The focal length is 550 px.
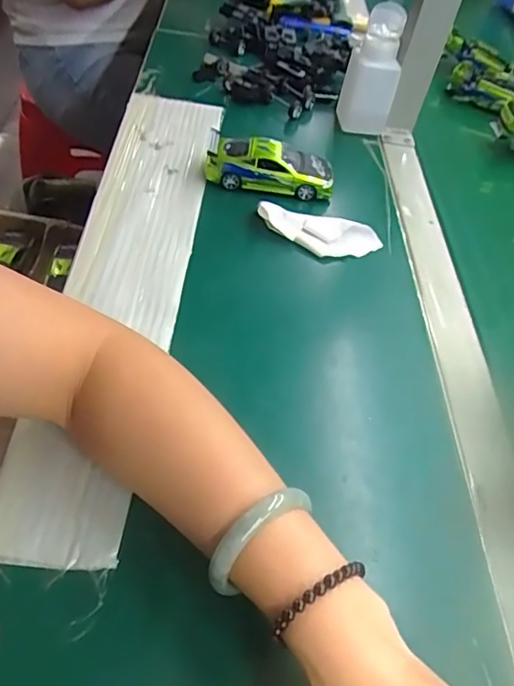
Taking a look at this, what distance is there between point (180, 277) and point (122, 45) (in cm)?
80.7

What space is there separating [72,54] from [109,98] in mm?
105

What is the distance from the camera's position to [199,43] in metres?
0.776

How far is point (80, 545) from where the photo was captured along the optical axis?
0.315 m

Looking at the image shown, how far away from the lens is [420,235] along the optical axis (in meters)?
0.557

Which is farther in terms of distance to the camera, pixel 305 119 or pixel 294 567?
pixel 305 119

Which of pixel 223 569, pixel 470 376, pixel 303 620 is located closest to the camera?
pixel 303 620

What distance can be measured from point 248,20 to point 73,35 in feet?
1.374

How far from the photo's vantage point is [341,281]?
503 mm

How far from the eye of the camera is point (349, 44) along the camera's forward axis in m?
0.764

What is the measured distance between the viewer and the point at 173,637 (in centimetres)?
29.2

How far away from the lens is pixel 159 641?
290mm

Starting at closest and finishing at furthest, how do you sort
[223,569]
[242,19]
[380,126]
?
[223,569]
[380,126]
[242,19]

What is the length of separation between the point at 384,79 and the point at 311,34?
0.909 feet

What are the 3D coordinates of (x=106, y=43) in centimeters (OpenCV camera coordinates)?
(-29.0, -57.9, 105.2)

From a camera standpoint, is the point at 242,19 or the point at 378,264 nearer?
the point at 378,264

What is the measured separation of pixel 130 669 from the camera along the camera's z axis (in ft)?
0.922

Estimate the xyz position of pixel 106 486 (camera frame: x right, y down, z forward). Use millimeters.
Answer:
(-91, 87, 334)

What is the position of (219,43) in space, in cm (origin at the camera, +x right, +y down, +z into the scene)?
(-5.3, -42.8, 78.0)

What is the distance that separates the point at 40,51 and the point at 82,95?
0.112 meters

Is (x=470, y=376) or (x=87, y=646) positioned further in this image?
(x=470, y=376)

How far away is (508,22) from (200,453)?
44.03 inches

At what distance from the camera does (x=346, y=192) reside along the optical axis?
0.694 meters
